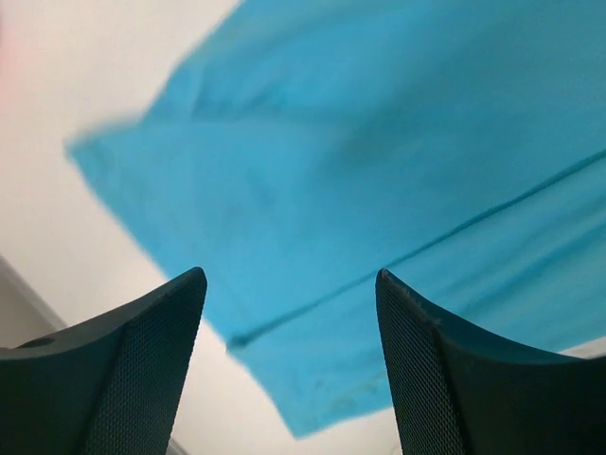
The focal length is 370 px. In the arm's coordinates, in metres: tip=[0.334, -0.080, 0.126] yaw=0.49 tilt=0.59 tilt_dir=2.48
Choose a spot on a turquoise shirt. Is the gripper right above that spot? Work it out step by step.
Turquoise shirt: at (379, 141)
Going straight down, the gripper lands at: (337, 201)
Offset right in the picture ≈ 0.025 m
Offset up in the picture ≈ 0.040 m
Picture right, in the arm's axes = (cos(yaw), sin(yaw)) = (cos(0.49), sin(0.49)) = (0.882, 0.471)
Picture up, in the arm's axes = (-sin(yaw), cos(yaw)) = (-0.471, 0.882)
Move = offset right · picture right + offset up · picture up = 0.025 · (0.882, 0.471) + 0.040 · (-0.471, 0.882) = (0.003, 0.047) m
New position = tip + move = (0.334, -0.080) + (0.003, 0.047) = (0.337, -0.033) m
Length of the move = √(0.003² + 0.047²) = 0.047 m
Lined up (within 0.02 m)? 0.047 ≥ 0.02, so no
